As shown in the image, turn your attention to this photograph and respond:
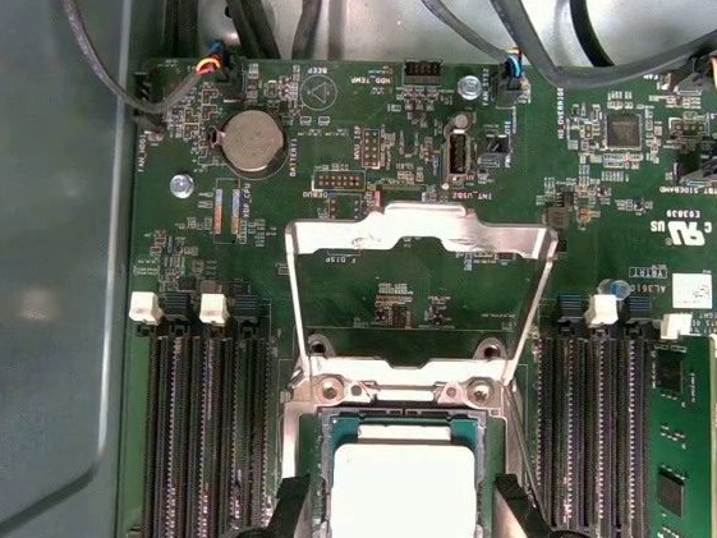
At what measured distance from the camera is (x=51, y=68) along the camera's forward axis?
0.132 metres

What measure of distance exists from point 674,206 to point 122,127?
0.598 ft

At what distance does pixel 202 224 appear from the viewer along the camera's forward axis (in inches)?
6.61

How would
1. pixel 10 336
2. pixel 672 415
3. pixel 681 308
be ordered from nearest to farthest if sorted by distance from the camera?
pixel 10 336 < pixel 672 415 < pixel 681 308

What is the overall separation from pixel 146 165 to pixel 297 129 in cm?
5.1

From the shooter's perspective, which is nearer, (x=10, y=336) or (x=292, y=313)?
(x=10, y=336)

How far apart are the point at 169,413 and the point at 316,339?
0.052 meters

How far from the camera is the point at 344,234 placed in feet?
0.367

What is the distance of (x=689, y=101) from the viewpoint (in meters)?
0.168

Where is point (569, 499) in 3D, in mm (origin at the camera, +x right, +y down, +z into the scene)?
(66, 72, 155)

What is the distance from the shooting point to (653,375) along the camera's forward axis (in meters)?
0.152

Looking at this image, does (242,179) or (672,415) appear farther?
(242,179)

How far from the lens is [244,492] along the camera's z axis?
0.518ft

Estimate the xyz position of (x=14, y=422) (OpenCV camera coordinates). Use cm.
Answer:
(-8.0, 3.6, 11.8)

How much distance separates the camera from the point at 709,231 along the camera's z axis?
0.164m

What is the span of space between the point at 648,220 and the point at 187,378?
6.23 inches

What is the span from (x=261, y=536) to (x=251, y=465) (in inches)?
2.46

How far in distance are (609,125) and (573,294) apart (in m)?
0.062

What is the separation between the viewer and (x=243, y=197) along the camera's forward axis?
0.169 meters

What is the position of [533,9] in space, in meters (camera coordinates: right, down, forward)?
(0.064, -0.096, 0.186)

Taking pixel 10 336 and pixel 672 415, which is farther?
pixel 672 415

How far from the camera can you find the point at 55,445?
13.3cm

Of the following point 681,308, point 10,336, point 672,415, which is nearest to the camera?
point 10,336
